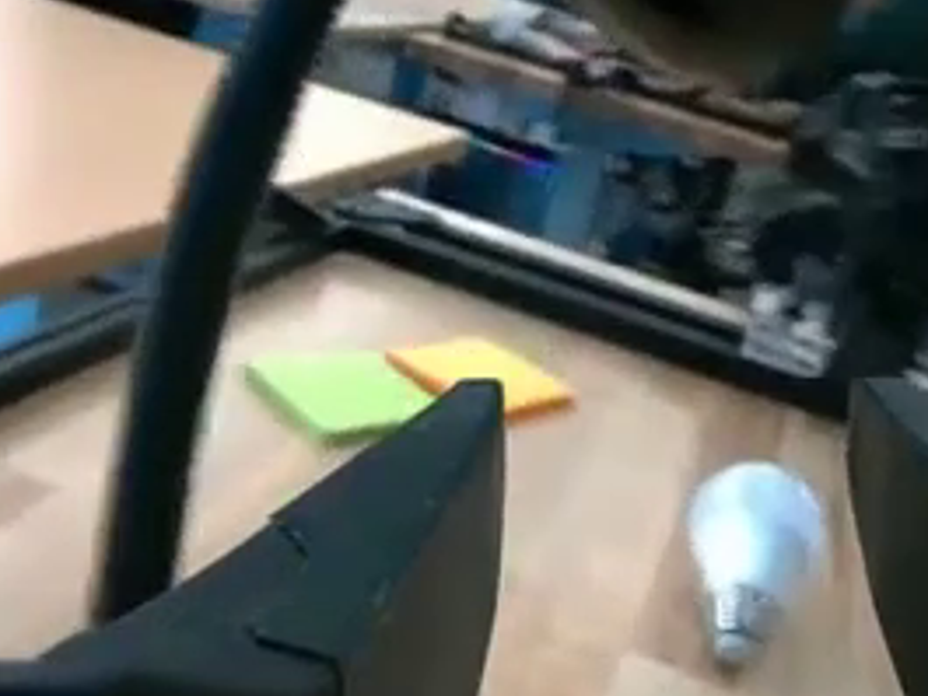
<question>I'm curious, is the lightbulb narrower than 9.9cm? (Y/N)</question>
<answer>Y</answer>
<question>In which direction, left or right, would the lightbulb need to slide to be horizontally centred in this wrist-camera image?</question>
<answer>left</answer>
